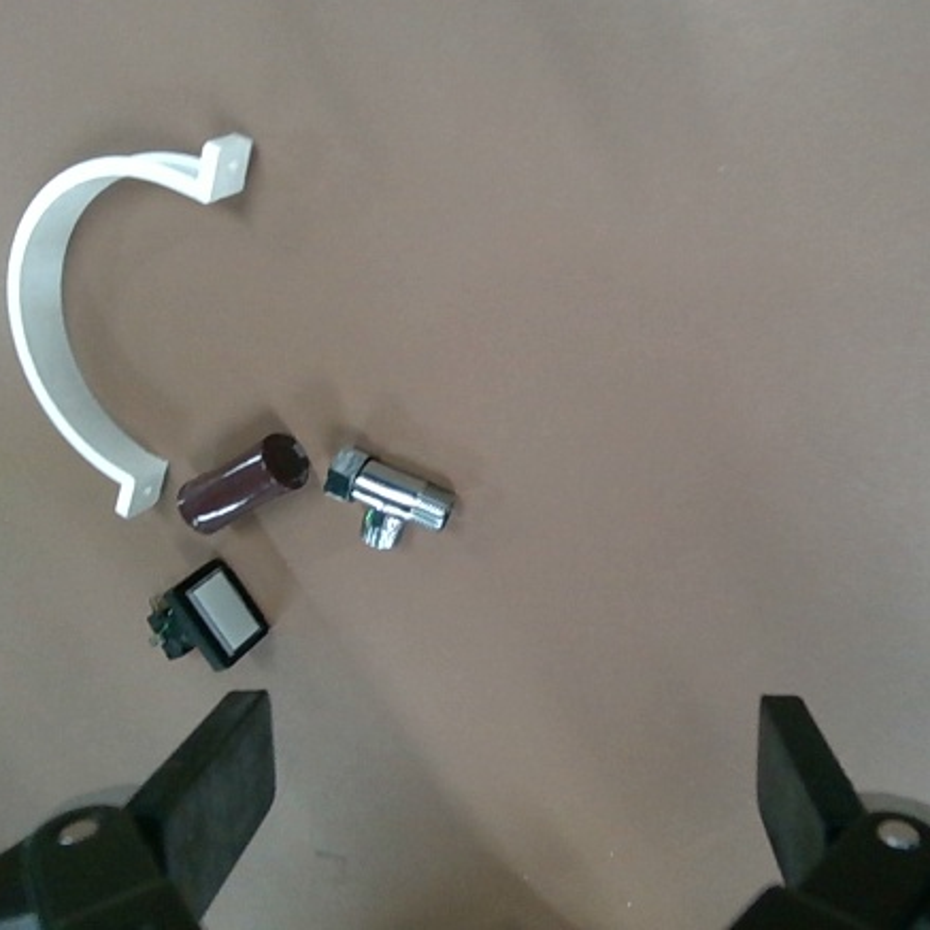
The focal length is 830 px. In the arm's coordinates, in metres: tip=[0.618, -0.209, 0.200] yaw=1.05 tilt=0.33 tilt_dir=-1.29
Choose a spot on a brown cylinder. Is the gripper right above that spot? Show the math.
Brown cylinder: at (241, 482)
Going straight down, the gripper lands at: (652, 421)
Gap right in the picture ≈ -0.190 m
Gap up in the picture ≈ -0.032 m
Picture right, in the arm's axes = (cos(yaw), sin(yaw)) = (cos(1.05), sin(1.05)) = (0.498, 0.867)
Picture up, in the arm's axes = (-sin(yaw), cos(yaw)) = (-0.867, 0.498)
Move = gap right × picture right + gap up × picture up = -0.190 × (0.498, 0.867) + (-0.032) × (-0.867, 0.498) = (-0.067, -0.181) m
New position = tip + move = (0.618, -0.209) + (-0.067, -0.181) = (0.551, -0.390) m
Distance to move = √((-0.067)² + (-0.181)²) = 0.193 m
Lined up (within 0.02 m)? 0.193 ≥ 0.02, so no
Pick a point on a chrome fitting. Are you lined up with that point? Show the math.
Chrome fitting: at (388, 501)
Going straight down, the gripper lands at: (652, 421)
Gap right in the picture ≈ -0.119 m
Gap up in the picture ≈ -0.040 m
Picture right, in the arm's axes = (cos(yaw), sin(yaw)) = (cos(1.05), sin(1.05)) = (0.498, 0.867)
Picture up, in the arm's axes = (-sin(yaw), cos(yaw)) = (-0.867, 0.498)
Move = gap right × picture right + gap up × picture up = -0.119 × (0.498, 0.867) + (-0.040) × (-0.867, 0.498) = (-0.025, -0.123) m
New position = tip + move = (0.618, -0.209) + (-0.025, -0.123) = (0.593, -0.332) m
Distance to move = √((-0.025)² + (-0.123)²) = 0.126 m
Lined up (within 0.02 m)? 0.126 ≥ 0.02, so no
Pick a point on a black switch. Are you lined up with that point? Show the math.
Black switch: at (213, 618)
Going straight down, the gripper lands at: (652, 421)
Gap right in the picture ≈ -0.222 m
Gap up in the picture ≈ -0.111 m
Picture right, in the arm's axes = (cos(yaw), sin(yaw)) = (cos(1.05), sin(1.05)) = (0.498, 0.867)
Picture up, in the arm's axes = (-sin(yaw), cos(yaw)) = (-0.867, 0.498)
Move = gap right × picture right + gap up × picture up = -0.222 × (0.498, 0.867) + (-0.111) × (-0.867, 0.498) = (-0.014, -0.248) m
New position = tip + move = (0.618, -0.209) + (-0.014, -0.248) = (0.604, -0.457) m
Distance to move = √((-0.014)² + (-0.248)²) = 0.248 m
Lined up (within 0.02 m)? 0.248 ≥ 0.02, so no
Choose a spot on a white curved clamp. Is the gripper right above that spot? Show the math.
White curved clamp: at (52, 333)
Going straight down, the gripper lands at: (652, 421)
Gap right in the picture ≈ -0.300 m
Gap up in the picture ≈ 0.032 m
Picture right, in the arm's axes = (cos(yaw), sin(yaw)) = (cos(1.05), sin(1.05)) = (0.498, 0.867)
Picture up, in the arm's axes = (-sin(yaw), cos(yaw)) = (-0.867, 0.498)
Move = gap right × picture right + gap up × picture up = -0.300 × (0.498, 0.867) + 0.032 × (-0.867, 0.498) = (-0.177, -0.244) m
New position = tip + move = (0.618, -0.209) + (-0.177, -0.244) = (0.441, -0.453) m
Distance to move = √((-0.177)² + (-0.244)²) = 0.301 m
Lined up (within 0.02 m)? 0.301 ≥ 0.02, so no
